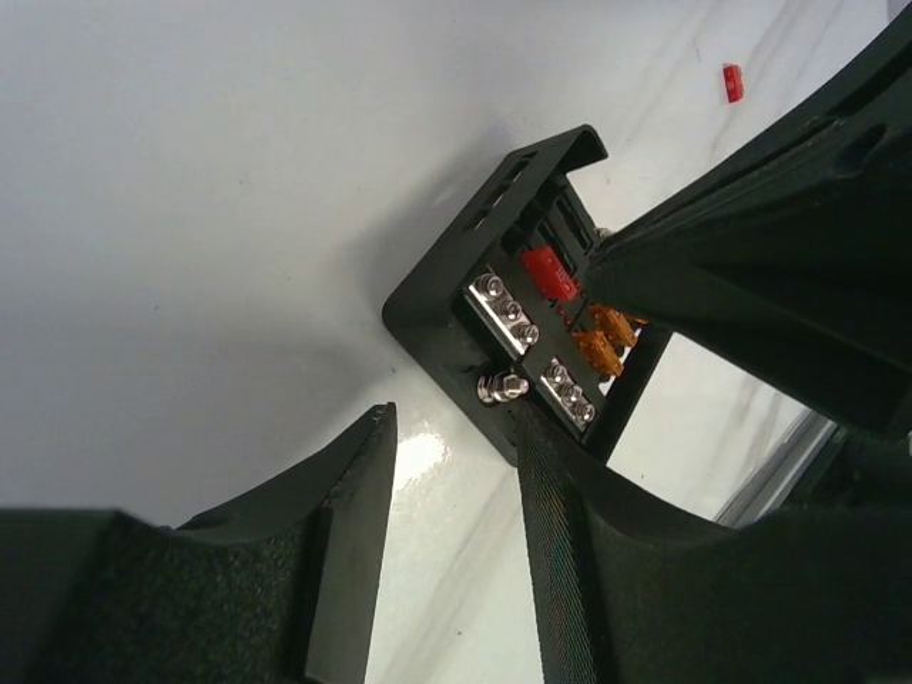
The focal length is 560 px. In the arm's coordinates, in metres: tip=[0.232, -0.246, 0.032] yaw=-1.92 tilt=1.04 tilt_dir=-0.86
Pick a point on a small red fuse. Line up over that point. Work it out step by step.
Small red fuse: pixel (733, 77)
Spot straight below the gripper: (383, 402)
Error right in the picture ≈ 0.215 m
Error up in the picture ≈ 0.158 m
Picture right, in the arm's axes = (cos(yaw), sin(yaw)) = (cos(-1.92), sin(-1.92)) = (-0.342, -0.940)
Picture up, in the arm's axes = (-sin(yaw), cos(yaw)) = (0.940, -0.342)
Move = error right · picture right + error up · picture up = 0.215 · (-0.342, -0.940) + 0.158 · (0.940, -0.342) = (0.075, -0.256) m
New position = tip + move = (0.232, -0.246) + (0.075, -0.256) = (0.307, -0.502) m
Length of the move = √(0.075² + (-0.256)²) = 0.267 m
Already lined up (within 0.02 m)? 0.267 ≥ 0.02, so no
